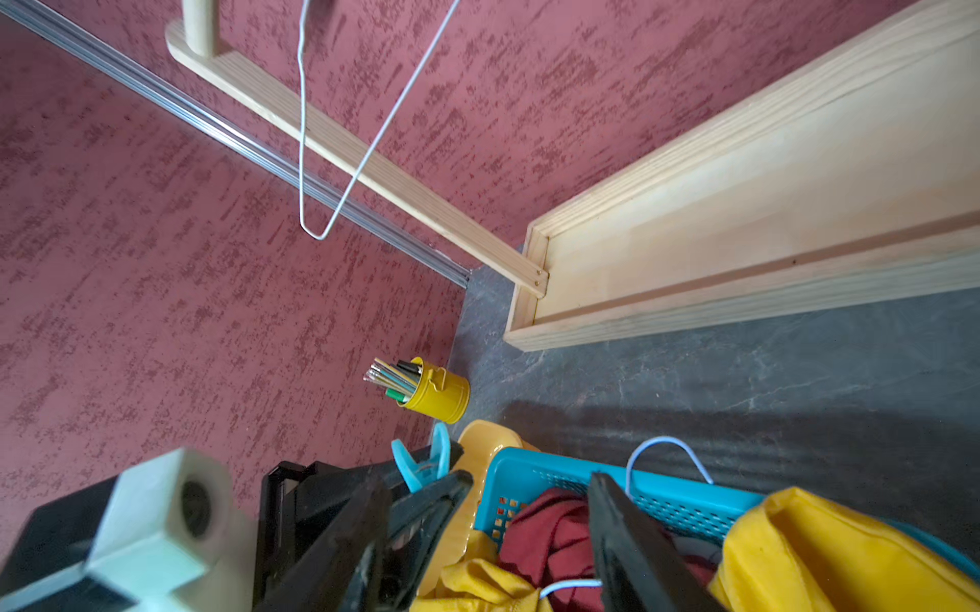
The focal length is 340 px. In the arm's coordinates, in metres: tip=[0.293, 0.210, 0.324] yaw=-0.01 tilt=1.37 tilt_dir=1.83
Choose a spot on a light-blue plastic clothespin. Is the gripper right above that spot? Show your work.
Light-blue plastic clothespin: at (420, 475)
Where the gripper would land: (778, 576)
Gap right in the picture ≈ -0.072 m
Gap up in the picture ≈ 0.027 m
Picture right, in the arm's axes = (cos(yaw), sin(yaw)) = (cos(-0.01), sin(-0.01)) = (1.000, -0.010)
Picture up, in the arm's axes = (-sin(yaw), cos(yaw)) = (0.010, 1.000)
Move = gap right · picture right + gap up · picture up = -0.072 · (1.000, -0.010) + 0.027 · (0.010, 1.000) = (-0.072, 0.028) m
Target = tip + move = (0.293, 0.210) + (-0.072, 0.028) = (0.221, 0.238) m
Distance to move = √((-0.072)² + 0.028²) = 0.077 m
Lined up (within 0.02 m)? 0.077 ≥ 0.02, so no
